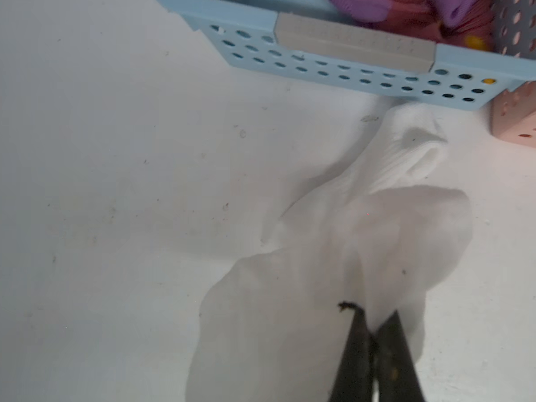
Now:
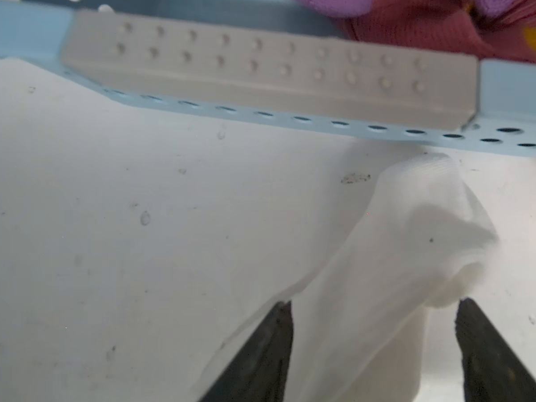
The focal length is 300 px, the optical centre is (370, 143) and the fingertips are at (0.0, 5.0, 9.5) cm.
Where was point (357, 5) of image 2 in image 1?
[378, 16]
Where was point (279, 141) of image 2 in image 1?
[323, 94]
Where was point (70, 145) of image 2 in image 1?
[195, 88]
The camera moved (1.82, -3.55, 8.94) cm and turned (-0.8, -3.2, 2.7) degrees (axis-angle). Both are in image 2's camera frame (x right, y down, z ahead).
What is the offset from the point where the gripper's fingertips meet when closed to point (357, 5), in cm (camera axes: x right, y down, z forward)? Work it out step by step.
Same point in image 1: (378, 16)
Lens distortion: small
Corrected for the turn = (378, 16) rotated by (0.8, 3.2, -2.7) degrees = (389, 10)
Shift in x = 389 - 357 = 32 px
Pixels from centre = 389 - 370 = 19 px
Depth = (focal length · move right - pixels from centre · move ahead) / shift = (300 · 1.82 - 19 · 8.94) / 32 = (546 - 169.86) / 32 = 376.14 / 32 = 11.8 cm
Right of the camera ≈ -0.5 cm
Down from the camera ≈ -5.1 cm
Offset = (right, down, depth) - fingertips = (-0.5, -5.1, 11.8) - (0.0, 5.0, 9.5) = (-0.5, -10.1, 2.3) cm
Would closing now pinch that exact spot? no
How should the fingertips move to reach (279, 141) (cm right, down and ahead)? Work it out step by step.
Same point in image 1: (323, 94)
Lens distortion: small
Corrected for the turn = (323, 94) rotated by (0.8, 3.2, -2.7) degrees = (338, 92)
Shift in x = 338 - 279 = 59 px
Pixels from centre = 338 - 370 = -32 px
Depth = (focal length · move right - pixels from centre · move ahead) / shift = (300 · 1.82 - (-32) · 8.94) / 59 = (546 - (-286.08)) / 59 = 832.08 / 59 = 14.1 cm
Right of the camera = (x - centre x) · depth / focal length = (279 - 370) · 14.1 / 300 = -4.3 cm
Down from the camera = (y - centre y) · depth / focal length = (141 - 143) · 14.1 / 300 = -0.1 cm
Offset = (right, down, depth) - fingertips = (-4.3, -0.1, 14.1) - (0.0, 5.0, 9.5) = (-4.3, -5.1, 4.6) cm
Would closing now pinch that exact spot? no
